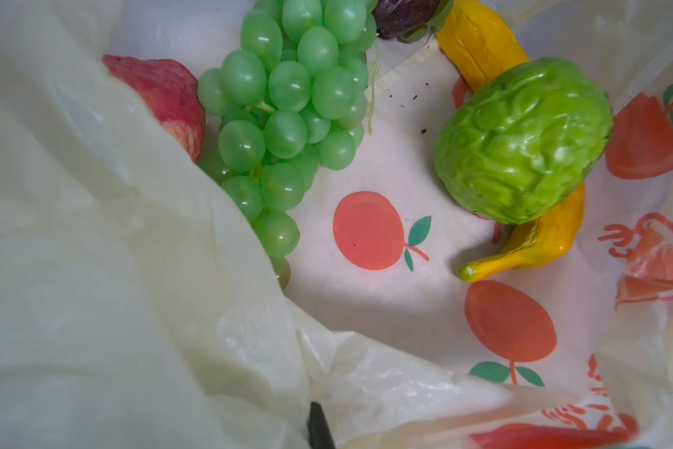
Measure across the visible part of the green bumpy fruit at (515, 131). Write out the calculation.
Physical size ≈ 5.4 cm
Opposite edges: (476, 92), (573, 189)
Size in pixels = sqrt((573 - 476)^2 + (189 - 92)^2) = 137 px
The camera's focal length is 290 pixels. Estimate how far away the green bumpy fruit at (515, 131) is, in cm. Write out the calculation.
Depth = focal length * physical size / size in pixels = 290 * 5.4 / 137 = 11.4 cm
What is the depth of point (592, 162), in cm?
11.4
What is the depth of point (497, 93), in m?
0.117
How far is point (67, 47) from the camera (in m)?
0.064
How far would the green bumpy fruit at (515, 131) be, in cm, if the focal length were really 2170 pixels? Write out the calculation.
Depth = focal length * physical size / size in pixels = 2170 * 5.4 / 137 = 85.5 cm
